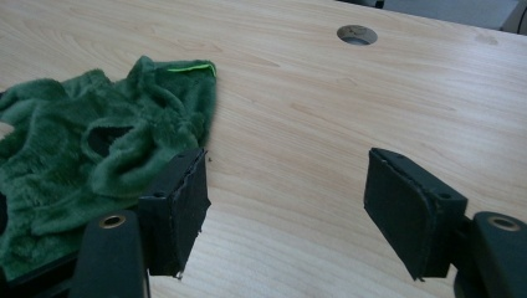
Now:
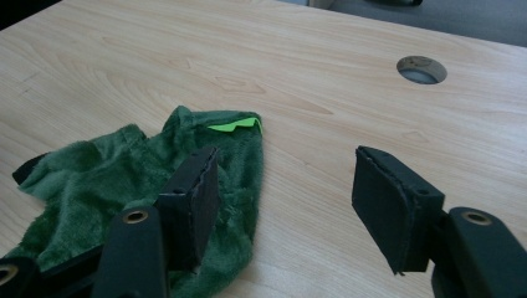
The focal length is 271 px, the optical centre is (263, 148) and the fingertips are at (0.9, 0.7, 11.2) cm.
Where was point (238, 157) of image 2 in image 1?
[192, 91]
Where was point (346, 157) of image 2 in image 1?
[288, 96]
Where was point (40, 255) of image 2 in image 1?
[9, 159]
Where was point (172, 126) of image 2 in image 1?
[135, 74]
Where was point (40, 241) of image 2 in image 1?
[9, 152]
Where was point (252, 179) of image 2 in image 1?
[205, 108]
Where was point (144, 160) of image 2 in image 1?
[109, 97]
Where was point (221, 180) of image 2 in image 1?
[178, 108]
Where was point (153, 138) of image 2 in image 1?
[118, 82]
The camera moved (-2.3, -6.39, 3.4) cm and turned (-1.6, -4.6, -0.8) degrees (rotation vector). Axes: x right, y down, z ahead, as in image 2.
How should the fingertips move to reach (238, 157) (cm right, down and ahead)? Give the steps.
Same point in image 1: (192, 91)
Lens distortion: small
Corrected for the turn = (192, 91) rotated by (1.6, 4.6, 0.8) degrees = (215, 83)
Shift in y = 83 - 157 = -74 px
Pixels from centre = 83 - 148 = -65 px
Depth = (focal length · move down - pixels from centre · move ahead) / shift = (271 · (-6.39) - (-65) · 3.4) / (-74) = (-1731.69 - (-221)) / (-74) = -1510.69 / (-74) = 20.4 cm
Right of the camera = (x - centre x) · depth / focal length = (238 - 263) · 20.4 / 271 = -1.9 cm
Down from the camera = (y - centre y) · depth / focal length = (157 - 148) · 20.4 / 271 = 0.7 cm
Offset = (right, down, depth) - fingertips = (-1.9, 0.7, 20.4) - (0.9, 0.7, 11.2) = (-2.8, 0.0, 9.2) cm
Between the fingers? no
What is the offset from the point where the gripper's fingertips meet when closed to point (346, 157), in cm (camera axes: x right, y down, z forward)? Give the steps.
Same point in image 1: (288, 96)
Lens distortion: small
Corrected for the turn = (288, 96) rotated by (1.6, 4.6, 0.8) degrees = (311, 88)
Shift in y = 88 - 157 = -69 px
Pixels from centre = 88 - 148 = -60 px
Depth = (focal length · move down - pixels from centre · move ahead) / shift = (271 · (-6.39) - (-60) · 3.4) / (-69) = (-1731.69 - (-204)) / (-69) = -1527.69 / (-69) = 22.1 cm
Right of the camera = (x - centre x) · depth / focal length = (346 - 263) · 22.1 / 271 = 6.8 cm
Down from the camera = (y - centre y) · depth / focal length = (157 - 148) · 22.1 / 271 = 0.7 cm
Offset = (right, down, depth) - fingertips = (6.8, 0.7, 22.1) - (0.9, 0.7, 11.2) = (5.9, 0.0, 10.9) cm
Between the fingers? no
